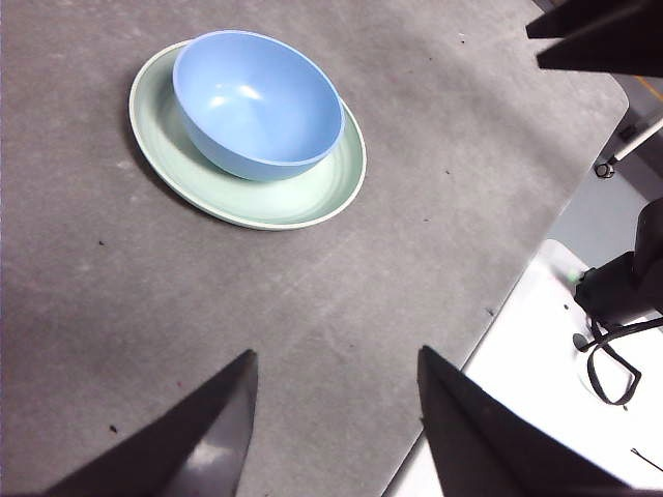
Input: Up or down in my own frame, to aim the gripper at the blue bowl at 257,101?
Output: Shift up.
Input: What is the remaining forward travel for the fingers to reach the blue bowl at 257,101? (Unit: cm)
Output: Roughly 35.5 cm ahead of the tips.
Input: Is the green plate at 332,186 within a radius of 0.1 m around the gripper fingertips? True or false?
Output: False.
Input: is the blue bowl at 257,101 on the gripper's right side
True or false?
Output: False.
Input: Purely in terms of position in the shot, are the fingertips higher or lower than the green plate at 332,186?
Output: The fingertips are lower in the shot.
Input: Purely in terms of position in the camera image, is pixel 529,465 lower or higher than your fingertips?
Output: In the camera image, pixel 529,465 appears lower than the fingertips.
